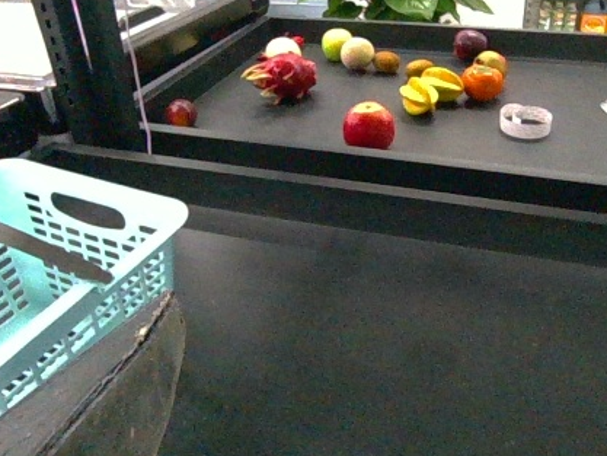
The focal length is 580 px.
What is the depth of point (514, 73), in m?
1.357
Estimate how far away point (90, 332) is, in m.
0.508
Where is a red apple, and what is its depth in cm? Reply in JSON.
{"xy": [370, 124], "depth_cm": 102.1}
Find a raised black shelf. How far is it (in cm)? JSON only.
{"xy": [580, 159], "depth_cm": 101.1}
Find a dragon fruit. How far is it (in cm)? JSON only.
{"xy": [281, 76], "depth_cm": 119.8}
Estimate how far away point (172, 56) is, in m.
1.253
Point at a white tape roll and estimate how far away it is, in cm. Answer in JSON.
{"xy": [526, 121], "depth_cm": 111.0}
